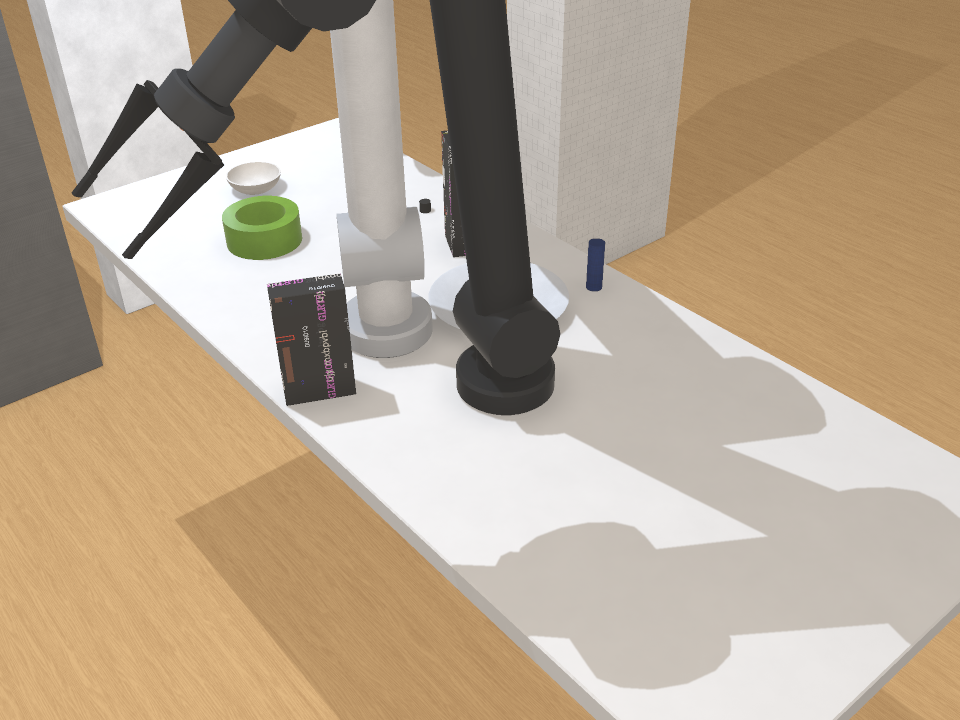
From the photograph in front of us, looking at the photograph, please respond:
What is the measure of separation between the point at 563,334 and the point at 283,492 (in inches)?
42.67

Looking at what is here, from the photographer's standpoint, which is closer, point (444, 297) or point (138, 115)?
point (138, 115)

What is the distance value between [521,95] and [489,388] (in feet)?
5.343

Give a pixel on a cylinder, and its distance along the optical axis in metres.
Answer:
[595,264], 1.426 metres

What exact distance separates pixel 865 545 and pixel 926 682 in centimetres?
95.7

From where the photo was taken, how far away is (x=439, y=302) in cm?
140.7

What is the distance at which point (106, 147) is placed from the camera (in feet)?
3.040

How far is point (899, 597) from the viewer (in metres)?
1.000

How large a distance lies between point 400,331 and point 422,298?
82 millimetres

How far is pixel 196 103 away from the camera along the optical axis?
34.17 inches

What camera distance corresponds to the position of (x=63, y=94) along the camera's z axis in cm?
247.7

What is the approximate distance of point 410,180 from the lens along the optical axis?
1742 millimetres

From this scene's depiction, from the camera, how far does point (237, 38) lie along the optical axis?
86.0 cm

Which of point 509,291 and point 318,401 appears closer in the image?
point 509,291

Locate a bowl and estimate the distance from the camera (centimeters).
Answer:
(253, 177), 174.1 centimeters

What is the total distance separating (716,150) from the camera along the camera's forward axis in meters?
3.626

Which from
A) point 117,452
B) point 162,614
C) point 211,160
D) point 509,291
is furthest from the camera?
point 117,452

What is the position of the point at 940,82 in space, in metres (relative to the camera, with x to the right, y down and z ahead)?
(1.858, -1.119, 4.113)

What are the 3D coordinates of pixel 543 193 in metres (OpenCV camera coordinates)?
(0.172, -0.451, 2.762)
